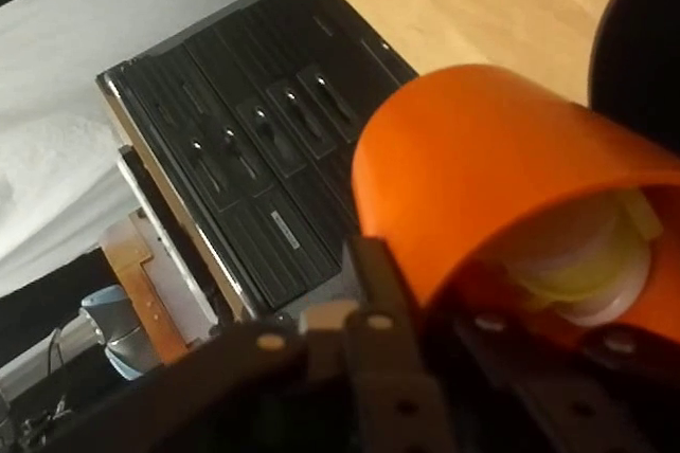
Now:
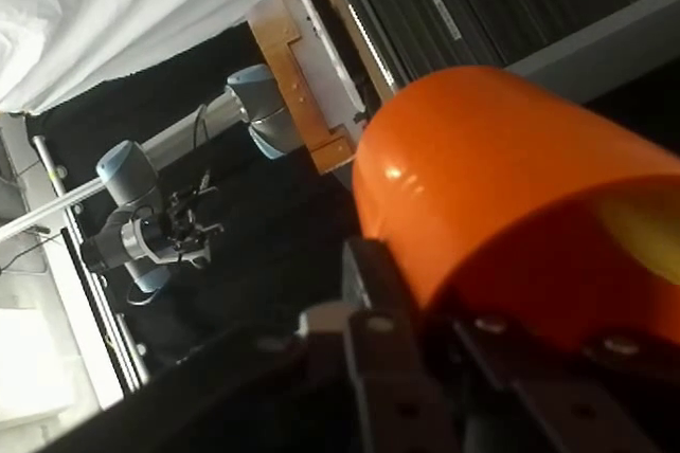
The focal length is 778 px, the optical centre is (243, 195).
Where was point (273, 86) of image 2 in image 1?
[128, 306]
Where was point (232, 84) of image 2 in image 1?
[86, 306]
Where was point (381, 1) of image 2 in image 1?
[224, 218]
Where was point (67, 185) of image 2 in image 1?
out of view
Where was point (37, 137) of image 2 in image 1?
out of view
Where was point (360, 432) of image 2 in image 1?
on the gripper
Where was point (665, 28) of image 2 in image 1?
hidden
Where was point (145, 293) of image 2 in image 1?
out of view
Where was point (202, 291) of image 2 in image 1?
out of view
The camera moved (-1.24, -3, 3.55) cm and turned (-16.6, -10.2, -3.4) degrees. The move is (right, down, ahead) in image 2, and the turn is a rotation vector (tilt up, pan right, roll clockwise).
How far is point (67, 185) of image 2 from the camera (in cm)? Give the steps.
Match in image 1: out of view, so can't triangulate
Depth by eye ≈ 292.2 cm
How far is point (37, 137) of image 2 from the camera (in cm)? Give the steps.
Match in image 1: out of view, so can't triangulate
Depth by eye ≈ 297.3 cm
